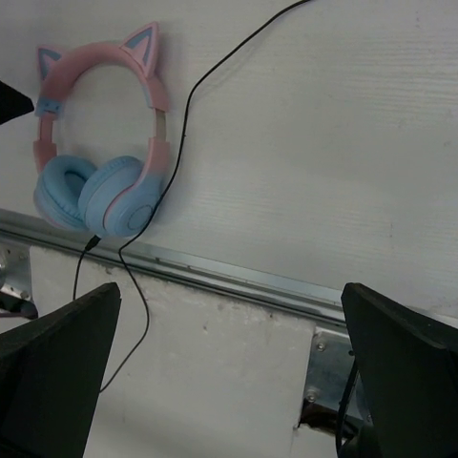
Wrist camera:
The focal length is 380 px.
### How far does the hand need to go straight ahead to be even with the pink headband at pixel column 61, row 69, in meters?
0.331 m forward.

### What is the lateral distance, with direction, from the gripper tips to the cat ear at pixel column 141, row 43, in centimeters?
8.7 cm left.

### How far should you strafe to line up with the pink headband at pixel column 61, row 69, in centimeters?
18.8 cm left.

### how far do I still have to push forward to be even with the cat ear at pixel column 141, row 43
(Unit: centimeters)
30.2 cm or so.

